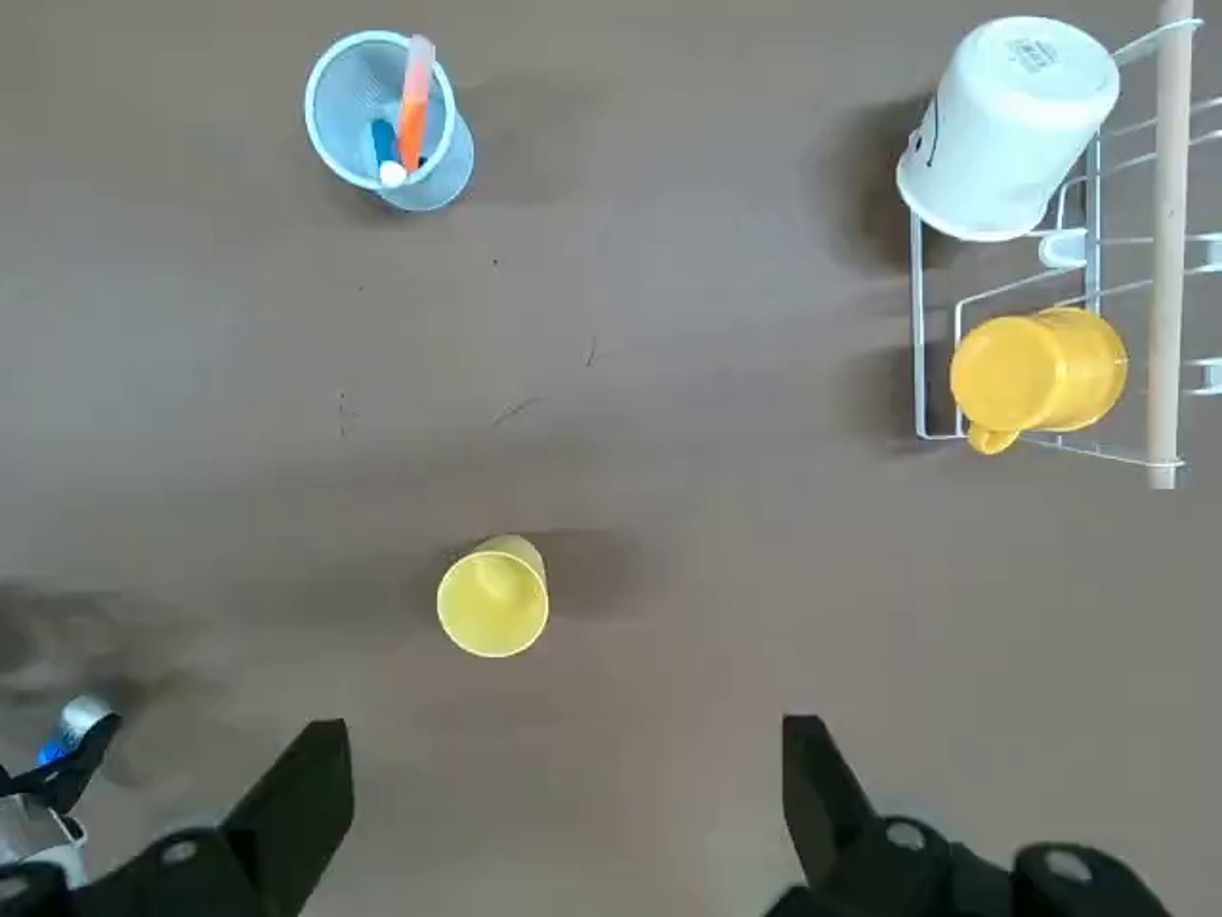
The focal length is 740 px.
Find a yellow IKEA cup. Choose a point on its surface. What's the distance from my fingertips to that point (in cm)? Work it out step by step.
Where the fingertips would meet: at (573, 721), depth: about 15.6 cm
Yellow IKEA cup: at (1045, 371), depth: about 39.9 cm
Ahead = object depth - fingertip depth = 39.9 - 15.6 = 24.3 cm
Right of the fingertips: about 24.3 cm
Down from the fingertips: about -10.4 cm
Total distance = sqrt(ahead^2 + right^2 + down^2) = sqrt(24.3^2 + 24.3^2 + (-10.4)^2) = 35.9 cm
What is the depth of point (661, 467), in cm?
57.2
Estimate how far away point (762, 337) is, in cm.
55.5
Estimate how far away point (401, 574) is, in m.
0.588
